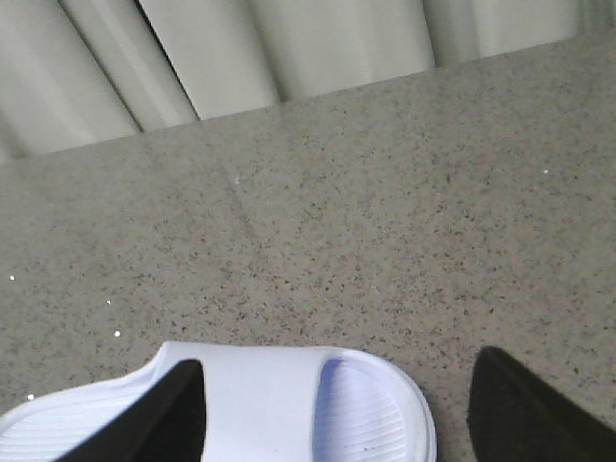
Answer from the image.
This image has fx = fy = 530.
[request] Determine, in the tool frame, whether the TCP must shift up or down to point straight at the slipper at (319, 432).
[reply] Down.
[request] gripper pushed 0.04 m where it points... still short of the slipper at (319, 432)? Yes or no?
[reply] Yes.
